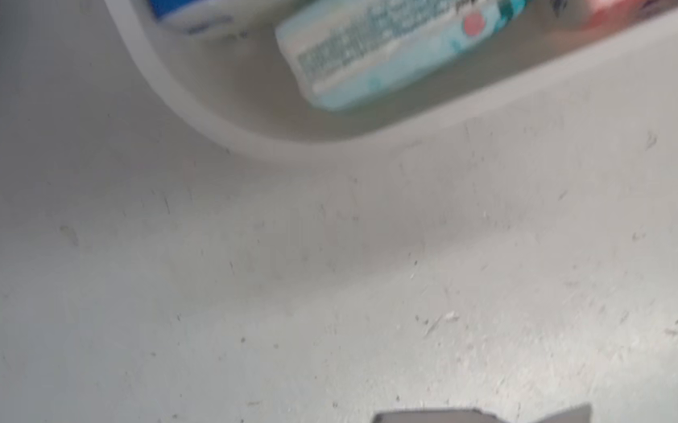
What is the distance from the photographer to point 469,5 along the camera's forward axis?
146 millimetres

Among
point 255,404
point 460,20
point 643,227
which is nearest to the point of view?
point 460,20

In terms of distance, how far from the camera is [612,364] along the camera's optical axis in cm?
21.0

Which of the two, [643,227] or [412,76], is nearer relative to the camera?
[412,76]

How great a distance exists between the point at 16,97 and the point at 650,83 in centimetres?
23.8

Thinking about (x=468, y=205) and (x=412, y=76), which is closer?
(x=412, y=76)

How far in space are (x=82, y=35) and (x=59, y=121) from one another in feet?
0.098

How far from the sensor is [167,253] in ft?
0.722

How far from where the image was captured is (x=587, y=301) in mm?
208

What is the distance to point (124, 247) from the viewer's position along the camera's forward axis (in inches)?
8.71

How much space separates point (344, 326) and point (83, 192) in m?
0.105

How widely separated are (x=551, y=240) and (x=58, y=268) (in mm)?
184

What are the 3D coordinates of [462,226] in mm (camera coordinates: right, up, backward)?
(49, -5, -208)

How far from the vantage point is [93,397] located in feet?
0.759

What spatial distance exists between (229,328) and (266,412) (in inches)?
1.32

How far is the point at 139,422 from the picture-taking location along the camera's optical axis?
23.1cm

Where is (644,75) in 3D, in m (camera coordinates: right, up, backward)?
(0.123, 0.051, -0.195)

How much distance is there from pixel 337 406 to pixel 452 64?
0.429 ft

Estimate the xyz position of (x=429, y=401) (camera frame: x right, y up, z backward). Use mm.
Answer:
(37, -69, -219)

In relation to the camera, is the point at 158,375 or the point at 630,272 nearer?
the point at 630,272

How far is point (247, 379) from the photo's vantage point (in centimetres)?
22.5

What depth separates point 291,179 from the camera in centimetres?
21.1

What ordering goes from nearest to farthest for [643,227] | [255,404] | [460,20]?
1. [460,20]
2. [643,227]
3. [255,404]
